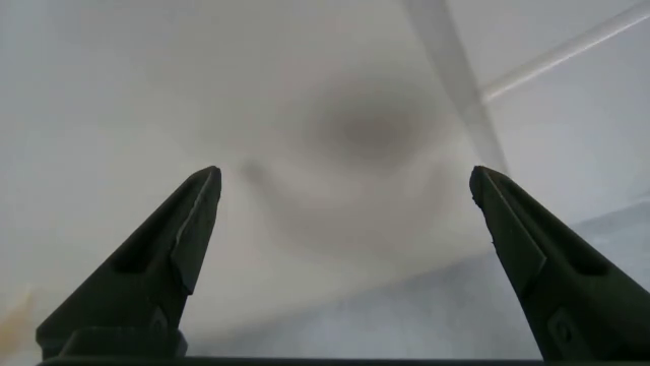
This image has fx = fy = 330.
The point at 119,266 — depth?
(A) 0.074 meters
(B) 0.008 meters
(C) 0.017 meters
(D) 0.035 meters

A

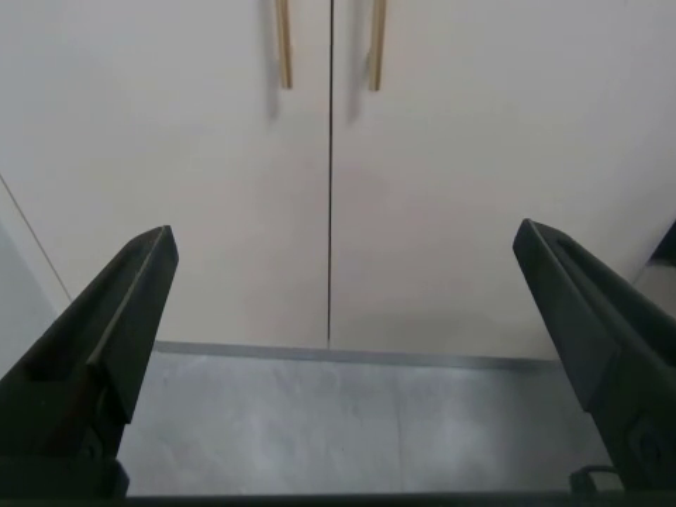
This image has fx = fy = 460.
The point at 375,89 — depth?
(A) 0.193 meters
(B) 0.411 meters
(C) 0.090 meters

B

